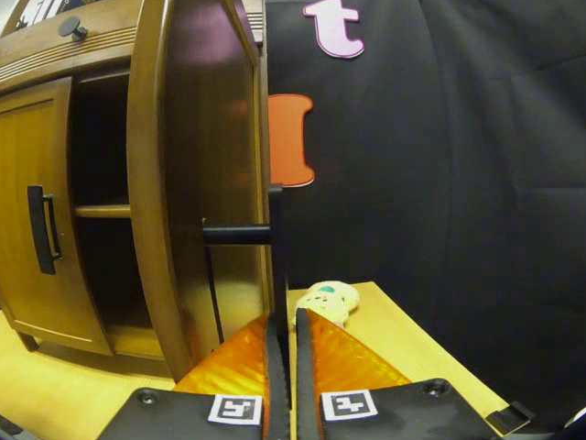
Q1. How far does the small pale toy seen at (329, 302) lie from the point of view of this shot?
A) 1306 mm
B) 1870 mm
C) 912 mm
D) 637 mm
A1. D

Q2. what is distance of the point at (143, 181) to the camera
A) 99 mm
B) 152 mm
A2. A

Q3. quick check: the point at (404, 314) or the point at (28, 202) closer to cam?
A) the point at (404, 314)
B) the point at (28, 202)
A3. B

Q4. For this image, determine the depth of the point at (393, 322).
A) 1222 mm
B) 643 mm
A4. B

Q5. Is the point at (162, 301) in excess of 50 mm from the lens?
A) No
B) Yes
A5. B

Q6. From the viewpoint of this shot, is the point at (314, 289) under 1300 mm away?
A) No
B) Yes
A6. B

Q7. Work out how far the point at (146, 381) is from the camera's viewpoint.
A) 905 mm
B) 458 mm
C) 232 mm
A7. B

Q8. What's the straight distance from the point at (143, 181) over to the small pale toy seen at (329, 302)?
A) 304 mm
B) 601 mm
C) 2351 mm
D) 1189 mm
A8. B

